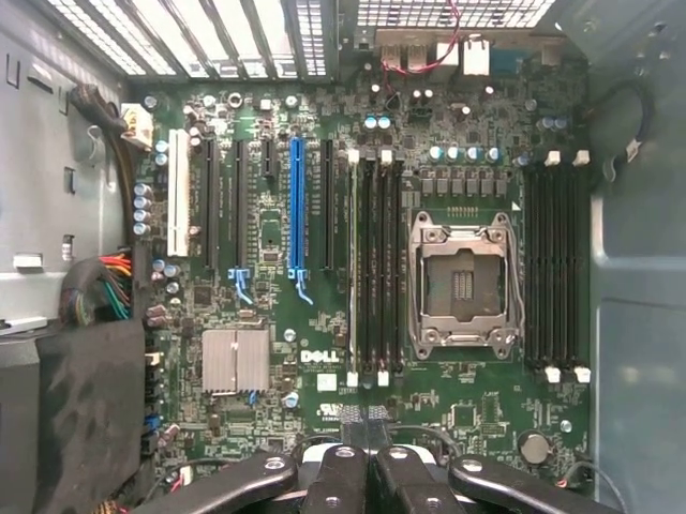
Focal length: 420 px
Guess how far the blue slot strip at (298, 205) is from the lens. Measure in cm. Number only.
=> 29.5
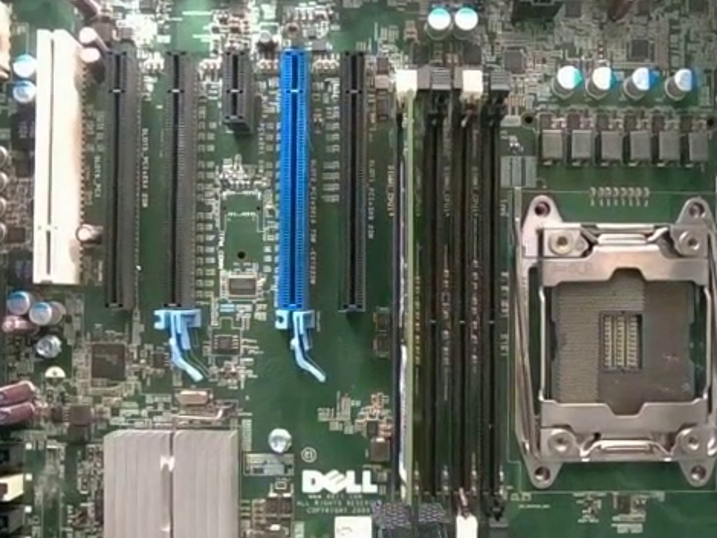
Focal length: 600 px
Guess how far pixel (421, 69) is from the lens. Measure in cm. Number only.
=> 21.8
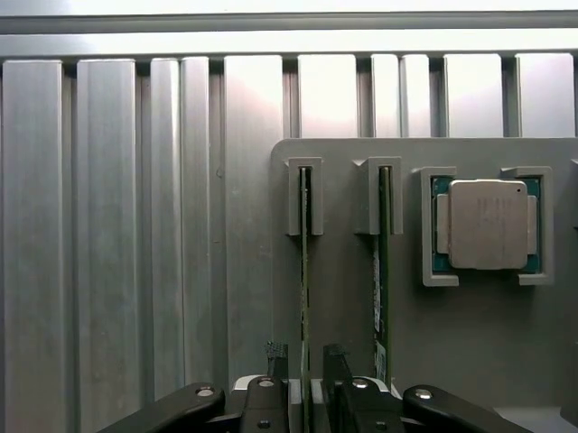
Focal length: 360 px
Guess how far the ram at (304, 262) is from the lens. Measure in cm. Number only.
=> 15.9
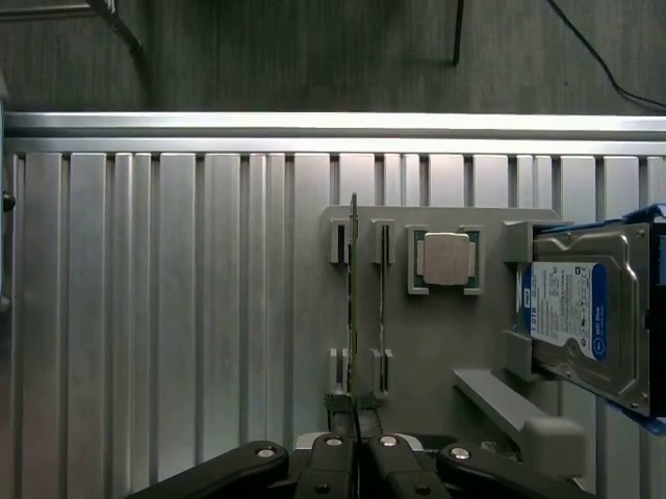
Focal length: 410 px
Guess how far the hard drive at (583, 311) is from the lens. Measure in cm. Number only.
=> 25.9
